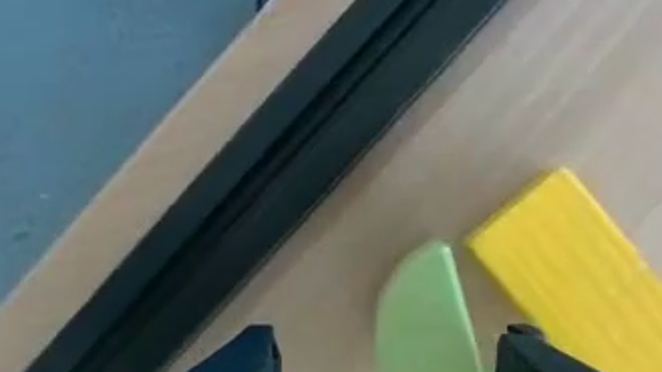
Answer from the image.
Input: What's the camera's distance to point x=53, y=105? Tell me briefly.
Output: From the lens, point x=53, y=105 is about 0.961 metres away.
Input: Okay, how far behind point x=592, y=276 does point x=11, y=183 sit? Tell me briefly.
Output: From the viewpoint, point x=11, y=183 is farther than point x=592, y=276 by approximately 0.825 metres.
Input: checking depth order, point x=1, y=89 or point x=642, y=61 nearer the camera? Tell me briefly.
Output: Of point x=1, y=89 and point x=642, y=61, the lower depth value goes to point x=642, y=61.
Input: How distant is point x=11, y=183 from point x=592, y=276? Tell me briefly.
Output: The distance separating point x=592, y=276 and point x=11, y=183 is roughly 0.977 metres.
